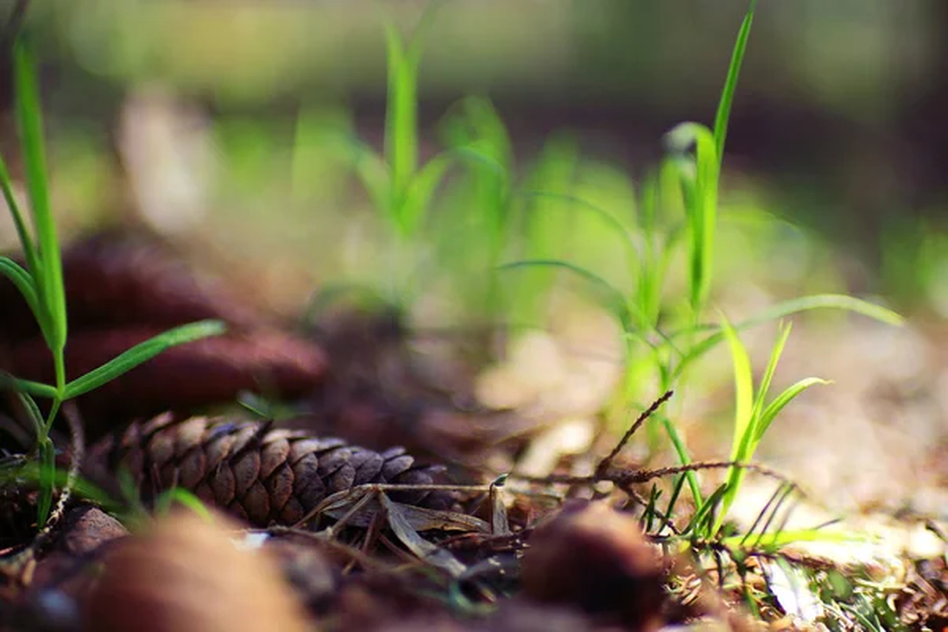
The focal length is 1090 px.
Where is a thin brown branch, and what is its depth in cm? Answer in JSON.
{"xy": [631, 432], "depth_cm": 29.7}
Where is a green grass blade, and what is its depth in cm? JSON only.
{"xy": [40, 198], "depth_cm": 28.4}
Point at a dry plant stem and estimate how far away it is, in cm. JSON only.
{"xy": [653, 474], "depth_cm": 30.0}
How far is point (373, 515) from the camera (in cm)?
30.7
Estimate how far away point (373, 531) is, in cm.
30.1
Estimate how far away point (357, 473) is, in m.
0.320
